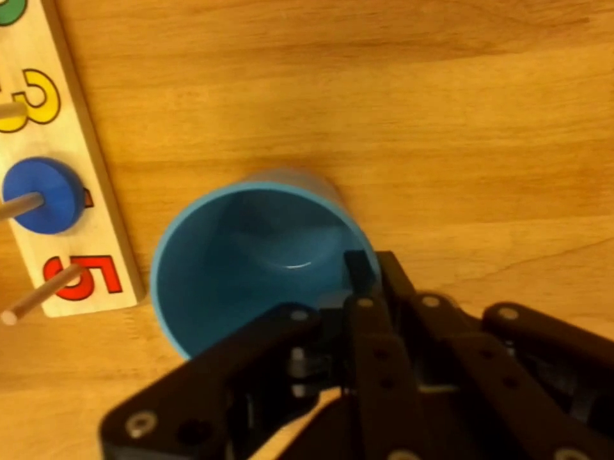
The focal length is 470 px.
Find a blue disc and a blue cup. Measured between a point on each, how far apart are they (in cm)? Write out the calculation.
Blue disc: at (57, 192), depth ≈ 22.2 cm
Blue cup: at (265, 249), depth ≈ 23.4 cm
Offset across the image ≈ 10.1 cm
Depth offset = 23.4 - 22.2 = 1.2 cm
Straight-line distance = sqrt(offset across the image^2 + depth offset^2) = sqrt(10.1^2 + 1.2^2) = 10.2 cm
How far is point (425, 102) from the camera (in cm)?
20.9
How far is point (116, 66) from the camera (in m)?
0.219
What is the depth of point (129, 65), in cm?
21.8
